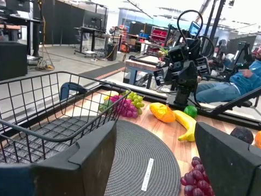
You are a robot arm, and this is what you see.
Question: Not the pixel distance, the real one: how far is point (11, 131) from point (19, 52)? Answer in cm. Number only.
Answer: 333.5

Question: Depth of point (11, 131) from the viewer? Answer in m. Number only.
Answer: 0.410

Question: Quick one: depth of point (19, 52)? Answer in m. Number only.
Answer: 3.175

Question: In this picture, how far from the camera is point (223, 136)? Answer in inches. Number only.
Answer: 3.2

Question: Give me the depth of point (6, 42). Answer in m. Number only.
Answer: 3.081

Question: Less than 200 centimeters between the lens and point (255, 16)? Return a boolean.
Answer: False

